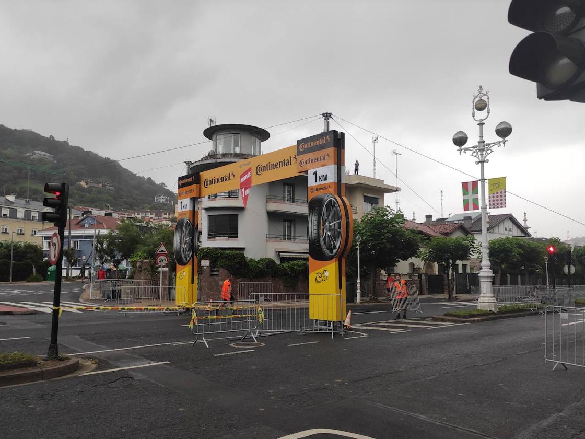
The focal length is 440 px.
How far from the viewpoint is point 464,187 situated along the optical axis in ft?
63.7

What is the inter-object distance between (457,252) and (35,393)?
32858 mm

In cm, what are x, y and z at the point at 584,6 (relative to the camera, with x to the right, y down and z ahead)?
(155, -113, 233)

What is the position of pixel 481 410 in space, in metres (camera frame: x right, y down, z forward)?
(2.37, 2.39, 5.49)

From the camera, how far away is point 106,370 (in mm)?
7634

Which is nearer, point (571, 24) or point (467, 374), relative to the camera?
point (571, 24)

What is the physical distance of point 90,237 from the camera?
230 ft

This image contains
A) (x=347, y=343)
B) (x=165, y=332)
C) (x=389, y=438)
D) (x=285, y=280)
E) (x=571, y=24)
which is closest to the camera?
(x=571, y=24)

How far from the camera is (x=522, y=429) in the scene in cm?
484

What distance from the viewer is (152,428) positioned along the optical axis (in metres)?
4.76

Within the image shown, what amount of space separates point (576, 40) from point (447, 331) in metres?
12.4

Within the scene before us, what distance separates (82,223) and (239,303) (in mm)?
70841

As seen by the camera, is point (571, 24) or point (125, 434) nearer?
point (571, 24)

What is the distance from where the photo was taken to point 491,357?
9.21 m

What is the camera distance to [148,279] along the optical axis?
3004 centimetres

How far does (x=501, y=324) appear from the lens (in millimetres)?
15413

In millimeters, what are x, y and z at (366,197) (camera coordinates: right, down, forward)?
(7522, -2247, 44314)

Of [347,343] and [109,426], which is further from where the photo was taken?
[347,343]

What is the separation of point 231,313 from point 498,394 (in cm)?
888

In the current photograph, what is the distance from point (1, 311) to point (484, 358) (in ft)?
59.9

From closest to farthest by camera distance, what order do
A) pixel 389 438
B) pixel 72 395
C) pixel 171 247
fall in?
pixel 389 438 → pixel 72 395 → pixel 171 247

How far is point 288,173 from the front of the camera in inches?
618

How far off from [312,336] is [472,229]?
175 feet
